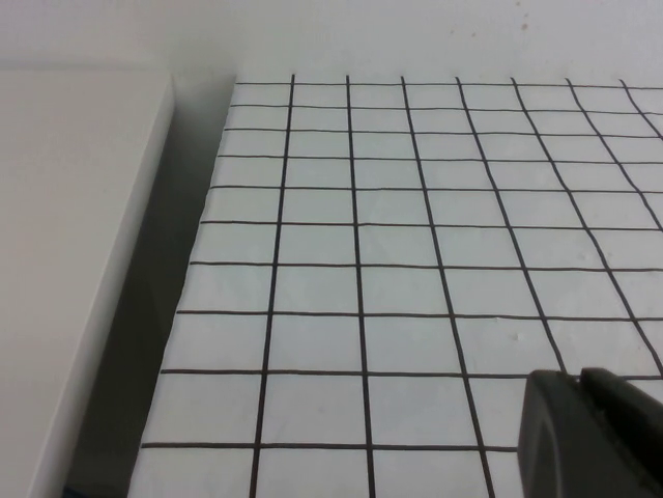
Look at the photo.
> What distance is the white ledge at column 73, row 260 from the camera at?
It's about 412 mm away.
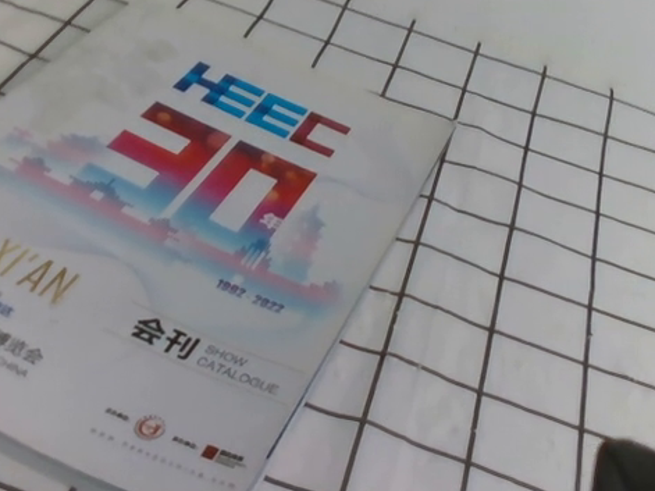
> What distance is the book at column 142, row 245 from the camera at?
It's about 396 mm away.
